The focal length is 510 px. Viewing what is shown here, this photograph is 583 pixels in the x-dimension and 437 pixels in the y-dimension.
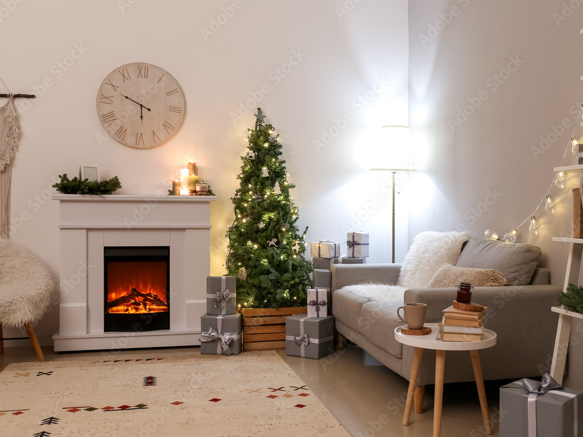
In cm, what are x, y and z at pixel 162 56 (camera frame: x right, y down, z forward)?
(-107, -135, 431)

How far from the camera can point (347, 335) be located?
11.5ft

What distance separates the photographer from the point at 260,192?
13.4ft

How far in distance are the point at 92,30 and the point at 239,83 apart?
124cm

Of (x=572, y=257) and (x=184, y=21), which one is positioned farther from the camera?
(x=184, y=21)

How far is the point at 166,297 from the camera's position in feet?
13.3

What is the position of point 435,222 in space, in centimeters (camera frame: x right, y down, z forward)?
(119, 3, 422)

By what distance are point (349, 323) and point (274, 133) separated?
1905mm

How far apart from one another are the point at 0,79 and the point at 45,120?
44 cm

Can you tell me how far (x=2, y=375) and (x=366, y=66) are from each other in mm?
3724

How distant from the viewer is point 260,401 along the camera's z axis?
2.70 m

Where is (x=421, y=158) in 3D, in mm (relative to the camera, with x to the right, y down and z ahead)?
(1145, -526, 4493)

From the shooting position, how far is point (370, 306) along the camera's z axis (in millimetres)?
3039

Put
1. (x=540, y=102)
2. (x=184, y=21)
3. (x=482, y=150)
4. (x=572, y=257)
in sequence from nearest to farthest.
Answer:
(x=572, y=257)
(x=540, y=102)
(x=482, y=150)
(x=184, y=21)

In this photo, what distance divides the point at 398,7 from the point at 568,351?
136 inches

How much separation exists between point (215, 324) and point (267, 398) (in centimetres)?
107

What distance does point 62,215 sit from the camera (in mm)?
3841

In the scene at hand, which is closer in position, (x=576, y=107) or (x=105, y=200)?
(x=576, y=107)

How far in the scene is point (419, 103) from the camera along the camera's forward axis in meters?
4.56

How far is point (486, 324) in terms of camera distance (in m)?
2.50

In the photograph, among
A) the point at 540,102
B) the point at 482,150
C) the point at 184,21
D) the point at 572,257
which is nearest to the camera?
the point at 572,257

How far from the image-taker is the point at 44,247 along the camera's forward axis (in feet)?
13.6

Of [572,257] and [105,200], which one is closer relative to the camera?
[572,257]
